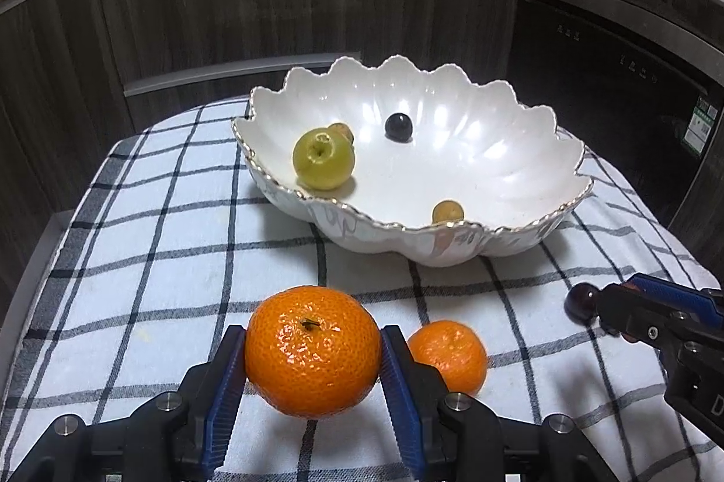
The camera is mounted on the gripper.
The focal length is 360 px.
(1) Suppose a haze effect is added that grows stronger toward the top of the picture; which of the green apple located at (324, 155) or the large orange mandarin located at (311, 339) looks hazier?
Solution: the green apple
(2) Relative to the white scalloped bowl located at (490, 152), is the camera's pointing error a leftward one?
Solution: yes
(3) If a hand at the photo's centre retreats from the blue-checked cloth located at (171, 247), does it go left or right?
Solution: right
